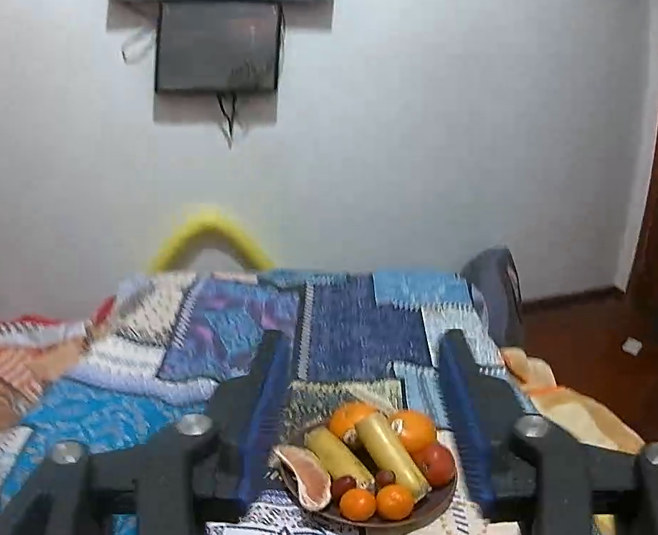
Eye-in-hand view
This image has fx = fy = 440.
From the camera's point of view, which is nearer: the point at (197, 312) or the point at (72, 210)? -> the point at (197, 312)
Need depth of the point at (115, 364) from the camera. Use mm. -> 572 millimeters
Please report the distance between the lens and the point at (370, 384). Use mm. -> 625 millimeters
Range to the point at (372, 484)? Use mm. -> 408 millimeters
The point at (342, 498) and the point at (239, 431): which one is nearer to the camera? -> the point at (239, 431)
